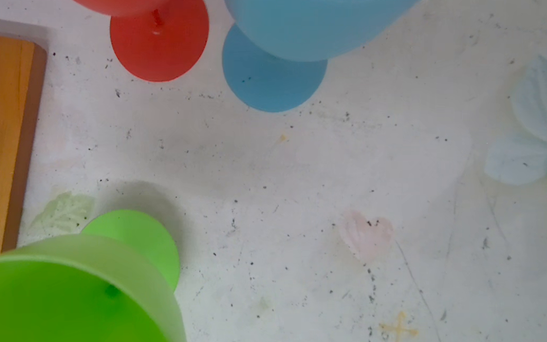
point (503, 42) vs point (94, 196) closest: point (94, 196)
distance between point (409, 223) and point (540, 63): 13cm
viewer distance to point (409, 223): 28cm
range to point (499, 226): 29cm
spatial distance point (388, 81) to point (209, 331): 21cm
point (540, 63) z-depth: 29cm
